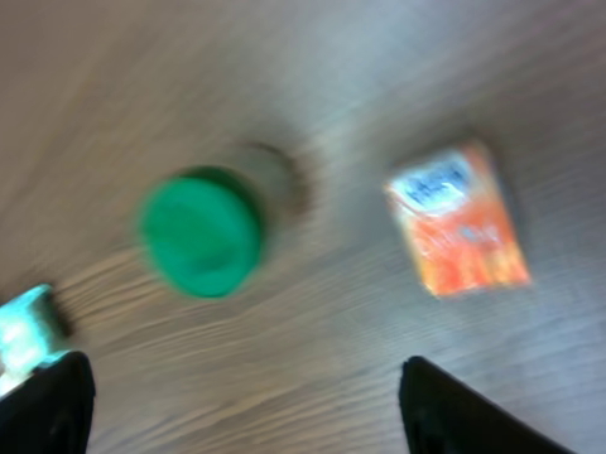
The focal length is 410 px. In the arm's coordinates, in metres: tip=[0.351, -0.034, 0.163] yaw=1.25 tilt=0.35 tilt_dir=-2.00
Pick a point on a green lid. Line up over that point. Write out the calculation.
Green lid: pixel (202, 225)
Going straight down, the gripper lands at: (357, 179)
Offset right in the image ≈ -0.062 m
Offset up in the image ≈ -0.007 m
Image right, in the arm's axes = (cos(yaw), sin(yaw)) = (cos(1.25), sin(1.25)) = (0.315, 0.949)
Image up, in the arm's axes = (-sin(yaw), cos(yaw)) = (-0.949, 0.315)
Move = offset right × image right + offset up × image up = -0.062 × (0.315, 0.949) + (-0.007) × (-0.949, 0.315) = (-0.013, -0.061) m
New position = tip + move = (0.351, -0.034) + (-0.013, -0.061) = (0.338, -0.095) m
Length of the move = √((-0.013)² + (-0.061)²) = 0.062 m
Lined up already (within 0.02 m)? 0.062 ≥ 0.02, so no
